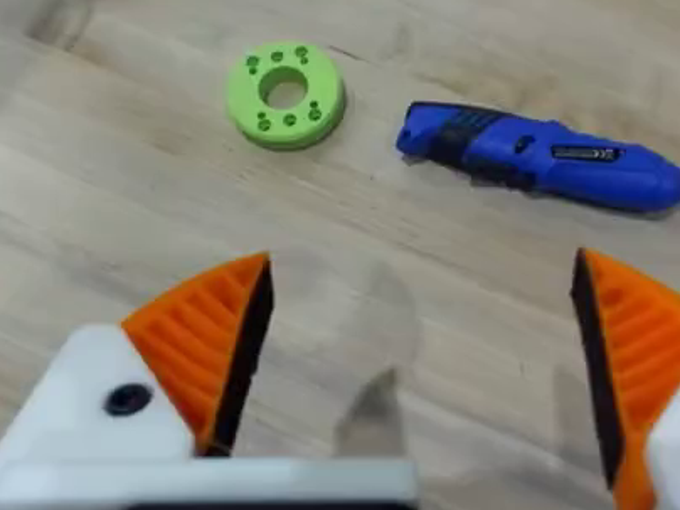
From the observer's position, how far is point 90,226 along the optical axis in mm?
480

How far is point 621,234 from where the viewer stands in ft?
1.418

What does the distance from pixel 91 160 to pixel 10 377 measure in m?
0.167

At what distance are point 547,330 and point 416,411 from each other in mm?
107

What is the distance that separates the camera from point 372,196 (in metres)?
0.462

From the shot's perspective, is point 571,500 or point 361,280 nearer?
point 571,500

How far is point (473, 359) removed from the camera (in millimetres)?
419

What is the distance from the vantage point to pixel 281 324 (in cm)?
44.2

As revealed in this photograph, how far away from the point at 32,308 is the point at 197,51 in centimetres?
23.4

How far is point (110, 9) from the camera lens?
1.758 ft

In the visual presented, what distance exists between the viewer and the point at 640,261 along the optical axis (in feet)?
1.397

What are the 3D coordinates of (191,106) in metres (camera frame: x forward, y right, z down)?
(0.500, -0.117, -0.118)

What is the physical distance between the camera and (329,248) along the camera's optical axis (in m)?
0.454

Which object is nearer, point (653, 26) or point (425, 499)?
point (425, 499)

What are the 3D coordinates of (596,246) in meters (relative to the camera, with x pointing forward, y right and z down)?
(0.432, 0.187, -0.006)

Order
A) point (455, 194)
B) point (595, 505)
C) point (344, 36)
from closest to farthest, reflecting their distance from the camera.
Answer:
point (595, 505)
point (455, 194)
point (344, 36)

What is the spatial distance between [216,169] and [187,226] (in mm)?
49

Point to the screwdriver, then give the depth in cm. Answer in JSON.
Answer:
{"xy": [542, 152], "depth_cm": 41.2}
